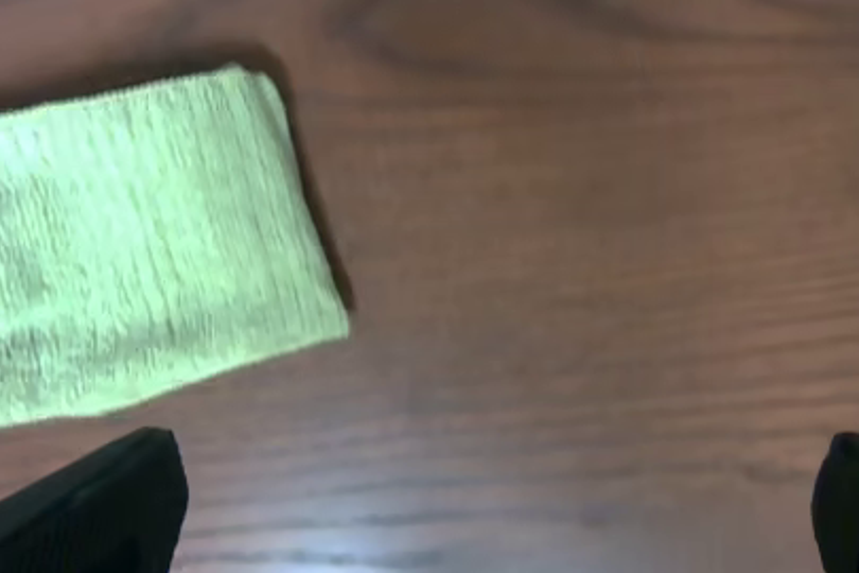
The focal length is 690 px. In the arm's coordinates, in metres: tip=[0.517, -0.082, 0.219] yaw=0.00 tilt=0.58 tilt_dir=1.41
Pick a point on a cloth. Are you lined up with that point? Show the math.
Cloth: pixel (96, 242)
Going straight down, the gripper lands at: (436, 349)
Error right in the image ≈ -0.139 m
Error up in the image ≈ 0.043 m
Image right, in the arm's axes = (cos(yaw), sin(yaw)) = (cos(0.00), sin(0.00)) = (1.000, 0.000)
Image up, in the arm's axes = (-sin(yaw), cos(yaw)) = (0.000, 1.000)
Move = error right × image right + error up × image up = -0.139 × (1.000, 0.000) + 0.043 × (0.000, 1.000) = (-0.139, 0.043) m
Goal = tip + move = (0.517, -0.082) + (-0.139, 0.043) = (0.378, -0.039) m
Distance to move = √((-0.139)² + 0.043²) = 0.145 m
Lined up (within 0.02 m)? 0.145 ≥ 0.02, so no
